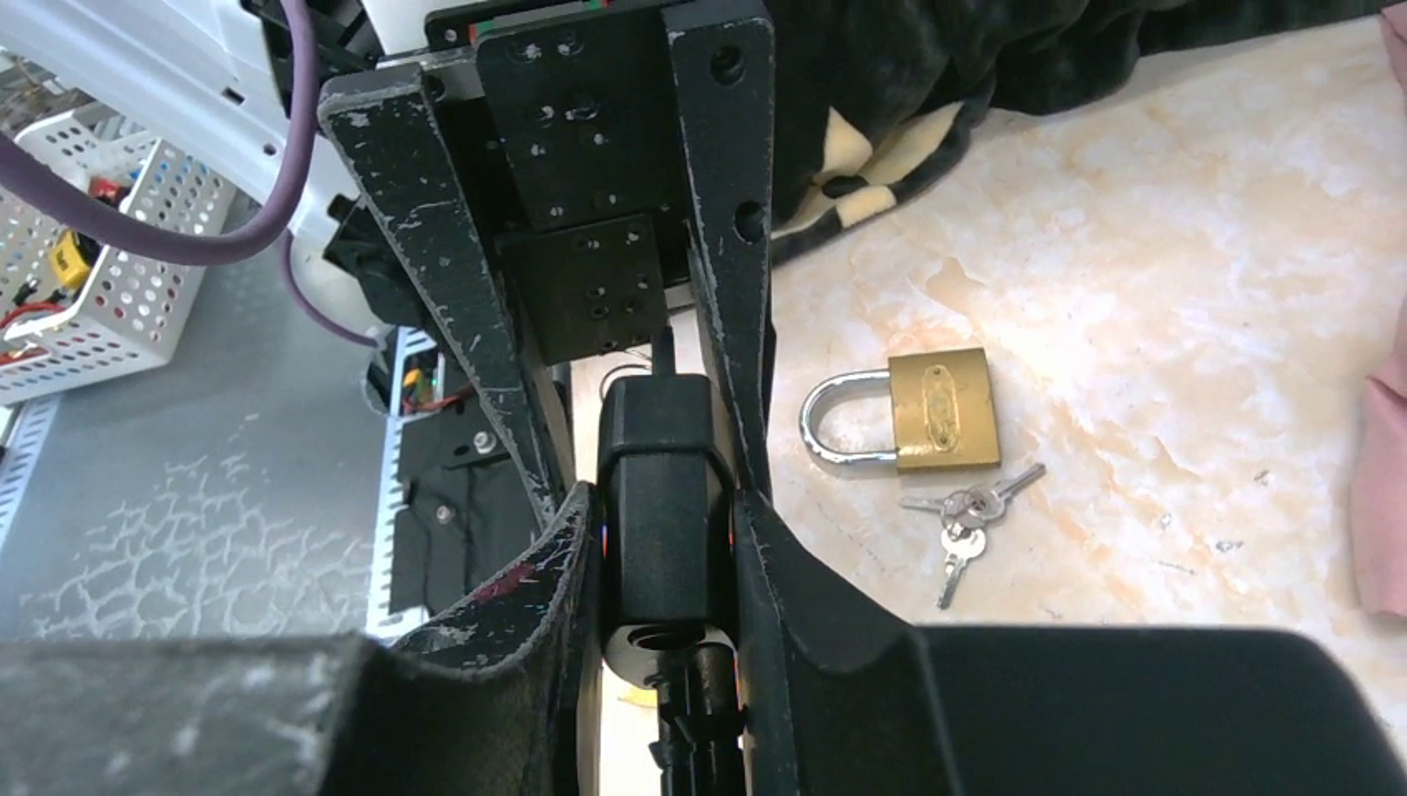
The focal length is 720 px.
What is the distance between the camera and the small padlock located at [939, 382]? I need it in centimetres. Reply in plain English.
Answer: From the viewpoint of this photo, the small padlock located at [939, 382] is 37.6 centimetres away.
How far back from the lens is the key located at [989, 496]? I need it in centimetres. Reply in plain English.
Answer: Looking through the camera, the key located at [989, 496] is about 35.1 centimetres away.
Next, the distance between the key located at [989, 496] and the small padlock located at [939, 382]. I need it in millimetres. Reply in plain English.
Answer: The key located at [989, 496] and the small padlock located at [939, 382] sit about 64 millimetres from each other.
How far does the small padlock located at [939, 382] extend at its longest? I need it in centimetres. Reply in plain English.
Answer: The span of the small padlock located at [939, 382] along its longest direction is 10.0 centimetres.
